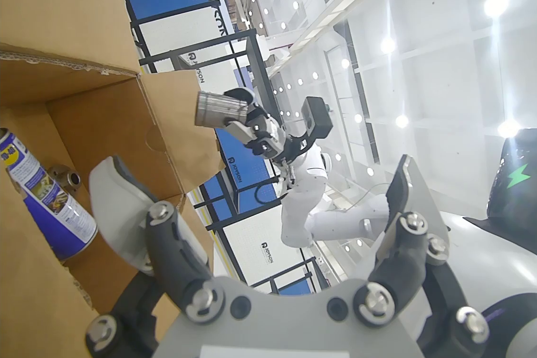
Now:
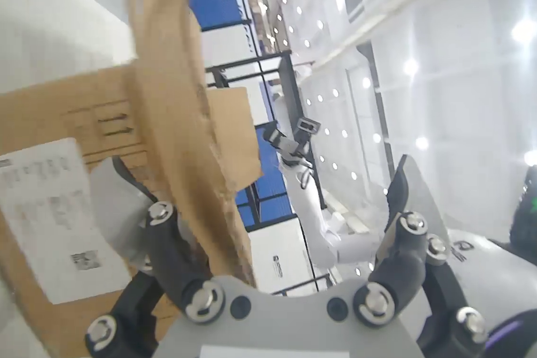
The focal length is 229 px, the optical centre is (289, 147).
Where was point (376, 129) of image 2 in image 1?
[357, 109]
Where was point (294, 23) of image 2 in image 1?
[269, 4]
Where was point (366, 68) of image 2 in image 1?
[344, 49]
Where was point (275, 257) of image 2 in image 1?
[264, 244]
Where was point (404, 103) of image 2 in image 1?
[383, 83]
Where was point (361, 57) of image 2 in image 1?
[339, 38]
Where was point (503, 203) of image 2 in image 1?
[480, 174]
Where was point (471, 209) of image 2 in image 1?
[450, 182]
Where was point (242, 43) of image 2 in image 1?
[212, 27]
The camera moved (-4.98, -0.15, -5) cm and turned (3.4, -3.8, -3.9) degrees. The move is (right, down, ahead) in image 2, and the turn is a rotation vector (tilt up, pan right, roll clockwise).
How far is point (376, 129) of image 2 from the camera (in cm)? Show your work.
Same point in image 1: (357, 109)
Lens distortion: small
With the camera's turn undone = (357, 109) rotated by (-3.4, 3.8, 3.9) degrees = (375, 127)
Shift in y = 127 − 129 = -2 px, too small to triangulate
Depth ≈ 611.1 cm
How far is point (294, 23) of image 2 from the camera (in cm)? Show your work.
Same point in image 1: (269, 4)
Lens distortion: small
With the camera's turn undone = (269, 4) rotated by (-3.4, 3.8, 3.9) degrees = (294, 22)
Shift in y = 22 − 23 = -1 px, too small to triangulate
Depth ≈ 755.8 cm
